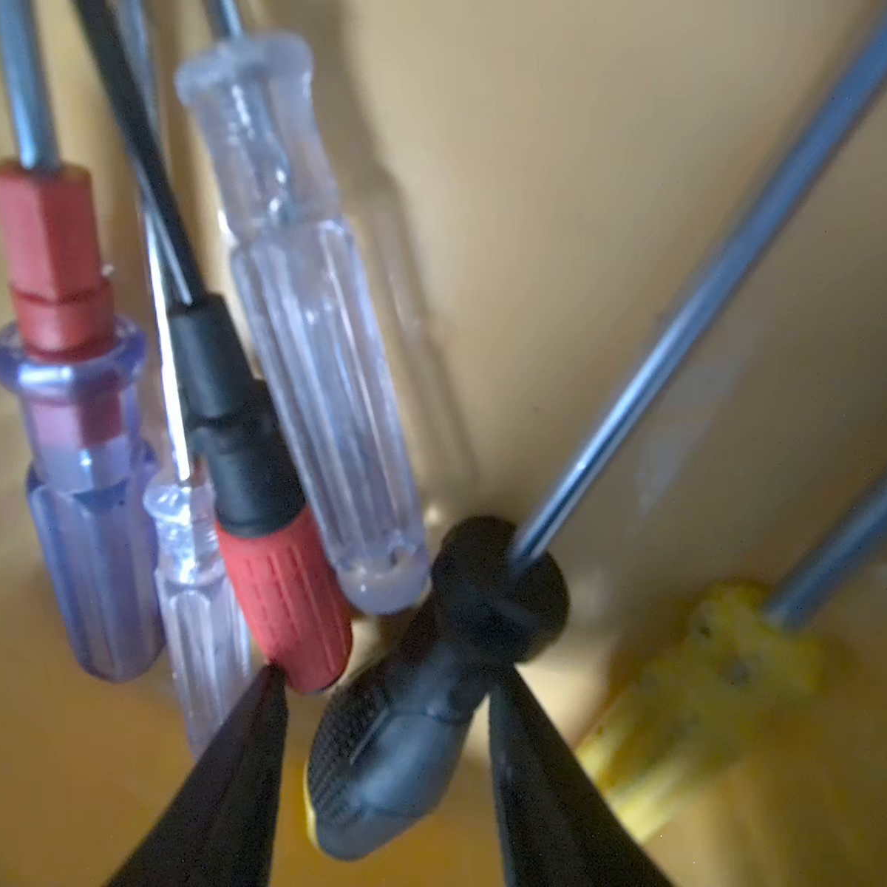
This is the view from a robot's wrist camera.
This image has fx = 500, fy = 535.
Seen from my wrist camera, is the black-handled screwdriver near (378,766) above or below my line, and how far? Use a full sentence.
According to the wrist camera, the black-handled screwdriver near (378,766) sits relative to the claw's center line at 0.5 cm down.
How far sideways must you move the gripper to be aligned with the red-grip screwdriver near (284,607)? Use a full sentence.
The arm's lateral step to align the jaws with the red-grip screwdriver near (284,607) is 1.6 cm to the left.
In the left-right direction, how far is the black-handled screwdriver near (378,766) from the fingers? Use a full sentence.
To be in line with the black-handled screwdriver near (378,766), the fingertips should slide 0.1 cm to the right.
